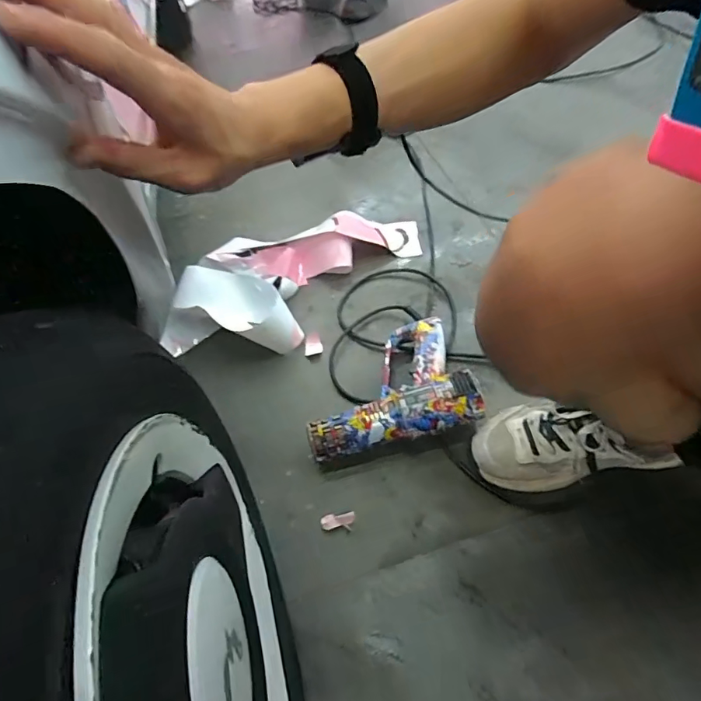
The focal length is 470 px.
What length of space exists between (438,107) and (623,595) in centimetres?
52.1

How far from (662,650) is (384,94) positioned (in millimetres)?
576

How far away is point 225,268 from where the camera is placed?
0.812m

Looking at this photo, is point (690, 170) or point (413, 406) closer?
point (690, 170)

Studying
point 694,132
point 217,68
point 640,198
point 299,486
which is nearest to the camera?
point 694,132

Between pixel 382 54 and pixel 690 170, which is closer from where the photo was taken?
pixel 690 170

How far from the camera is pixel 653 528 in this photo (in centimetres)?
52.7

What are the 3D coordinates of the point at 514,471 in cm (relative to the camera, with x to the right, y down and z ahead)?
(19.4, 14.3, 55.5)

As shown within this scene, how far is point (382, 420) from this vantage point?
0.595 meters

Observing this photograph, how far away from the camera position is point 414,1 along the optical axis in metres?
1.602

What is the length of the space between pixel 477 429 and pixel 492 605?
20.6 cm

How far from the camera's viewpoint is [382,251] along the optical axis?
2.703 feet

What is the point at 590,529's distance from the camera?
533mm

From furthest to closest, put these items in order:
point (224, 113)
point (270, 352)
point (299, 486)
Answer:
point (270, 352), point (299, 486), point (224, 113)

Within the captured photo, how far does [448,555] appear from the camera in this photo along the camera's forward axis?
0.543m

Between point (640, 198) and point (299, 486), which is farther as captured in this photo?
point (299, 486)

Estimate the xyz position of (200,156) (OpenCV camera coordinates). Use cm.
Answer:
(-9.0, -11.6, 28.1)

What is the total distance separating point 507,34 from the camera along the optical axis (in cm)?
34.7

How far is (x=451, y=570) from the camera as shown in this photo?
53.5 centimetres

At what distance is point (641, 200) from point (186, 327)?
26.10 inches

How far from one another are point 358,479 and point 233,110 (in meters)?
0.451

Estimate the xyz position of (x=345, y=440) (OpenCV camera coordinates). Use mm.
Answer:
(-6, 114, 596)

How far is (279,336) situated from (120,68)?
0.515m
